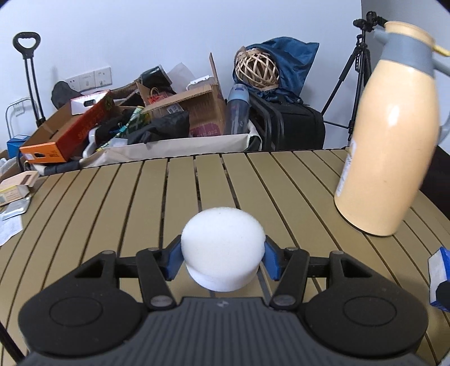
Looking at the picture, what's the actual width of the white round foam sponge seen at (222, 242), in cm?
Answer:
approx. 5.2 centimeters
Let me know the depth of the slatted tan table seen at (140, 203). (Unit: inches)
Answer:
approx. 13.4 inches
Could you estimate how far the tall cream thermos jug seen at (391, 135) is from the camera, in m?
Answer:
approx. 0.195 meters
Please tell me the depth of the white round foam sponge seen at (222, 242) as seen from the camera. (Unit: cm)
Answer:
approx. 12.5 centimeters
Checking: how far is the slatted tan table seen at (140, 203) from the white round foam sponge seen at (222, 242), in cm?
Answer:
approx. 25.8 centimeters
